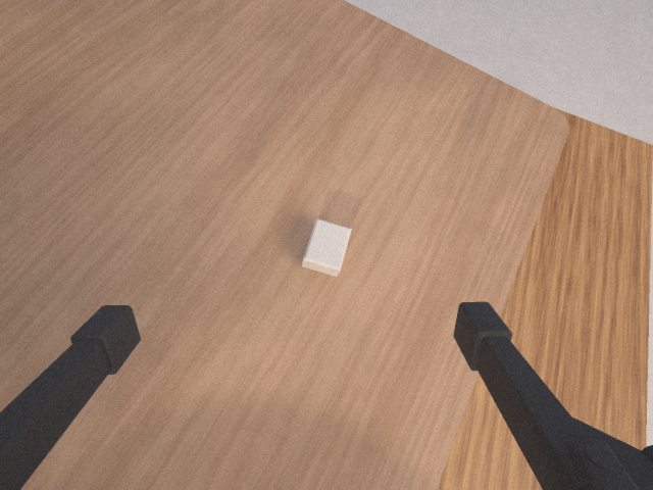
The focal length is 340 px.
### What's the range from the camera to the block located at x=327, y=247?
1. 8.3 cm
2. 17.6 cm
2

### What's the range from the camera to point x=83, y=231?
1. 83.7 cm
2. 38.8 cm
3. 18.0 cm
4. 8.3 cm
3

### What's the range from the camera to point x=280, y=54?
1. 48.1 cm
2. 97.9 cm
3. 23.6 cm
3

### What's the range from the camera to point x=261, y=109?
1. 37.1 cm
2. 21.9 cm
2

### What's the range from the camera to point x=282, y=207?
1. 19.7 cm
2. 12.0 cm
1

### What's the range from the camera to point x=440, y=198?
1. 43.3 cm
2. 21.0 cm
2

